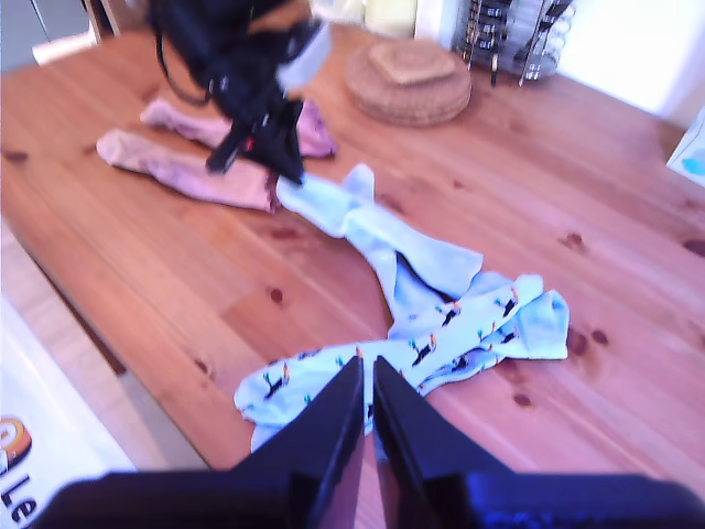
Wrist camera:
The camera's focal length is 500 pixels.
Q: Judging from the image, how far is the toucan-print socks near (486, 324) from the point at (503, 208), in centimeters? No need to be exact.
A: Around 20 cm
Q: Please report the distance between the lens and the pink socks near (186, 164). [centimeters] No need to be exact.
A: Around 58 cm
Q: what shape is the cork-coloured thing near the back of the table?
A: It's round and flat, like a disc.
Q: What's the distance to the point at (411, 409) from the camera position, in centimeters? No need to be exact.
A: Around 10 cm
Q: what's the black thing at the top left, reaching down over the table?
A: It's another robot arm with a gripper.
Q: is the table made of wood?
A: Yes, it's wooden.
